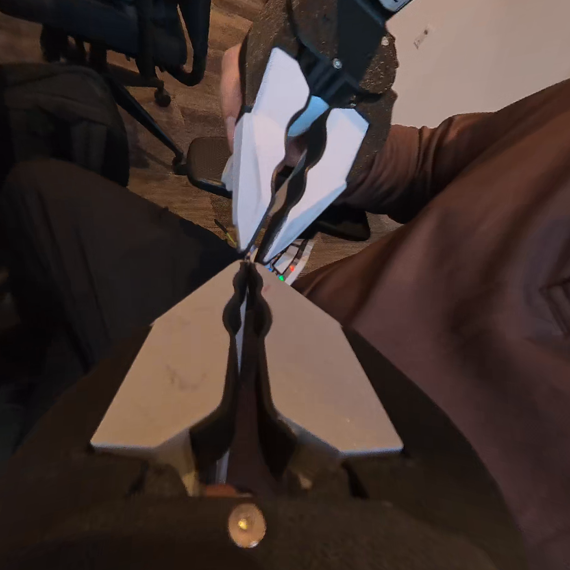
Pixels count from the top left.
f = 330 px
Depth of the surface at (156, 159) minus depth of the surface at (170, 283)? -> 34.9 in
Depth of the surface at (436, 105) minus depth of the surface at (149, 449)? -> 88.9 in
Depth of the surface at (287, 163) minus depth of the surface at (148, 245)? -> -5.2 in
